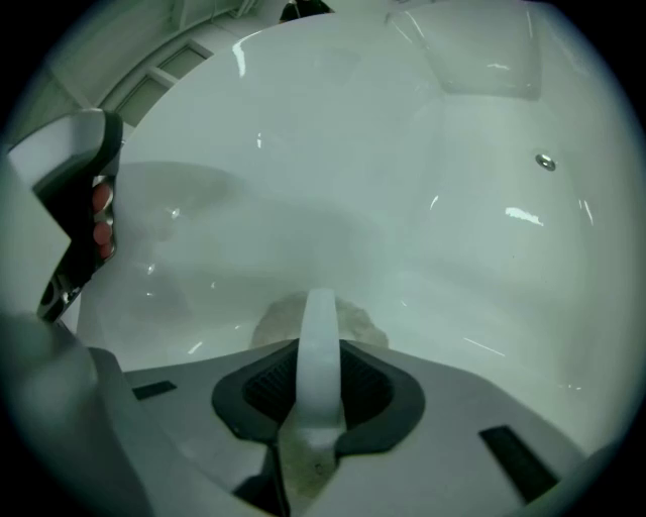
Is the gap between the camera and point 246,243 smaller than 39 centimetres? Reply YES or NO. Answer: YES
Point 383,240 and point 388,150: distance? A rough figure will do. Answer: 21 centimetres
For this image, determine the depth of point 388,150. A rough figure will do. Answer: 29 centimetres
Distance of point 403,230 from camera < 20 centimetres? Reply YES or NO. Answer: NO
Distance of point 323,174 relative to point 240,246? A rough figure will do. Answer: 21 centimetres
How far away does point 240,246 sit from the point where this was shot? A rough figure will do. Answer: 26 centimetres
